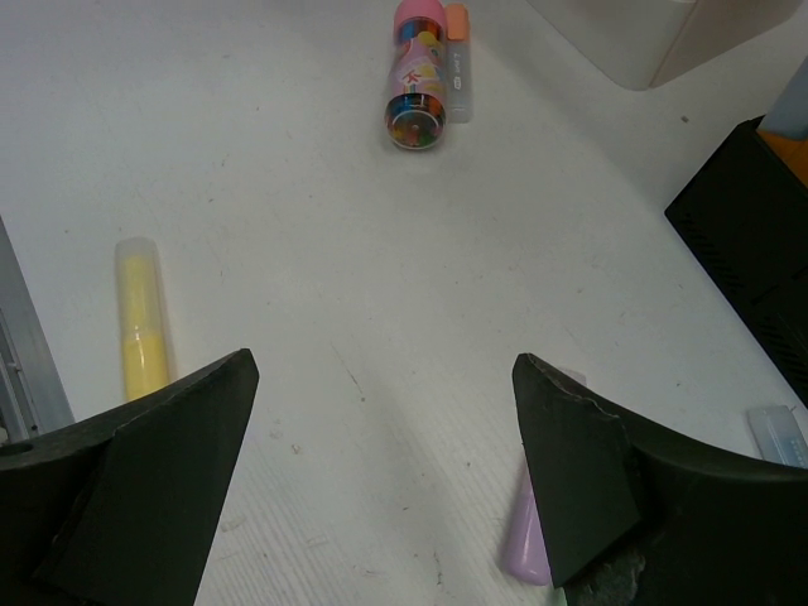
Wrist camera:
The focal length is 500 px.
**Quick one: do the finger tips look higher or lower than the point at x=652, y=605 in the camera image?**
higher

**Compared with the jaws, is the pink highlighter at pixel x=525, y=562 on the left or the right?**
right

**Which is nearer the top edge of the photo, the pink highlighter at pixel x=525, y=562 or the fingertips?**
the fingertips

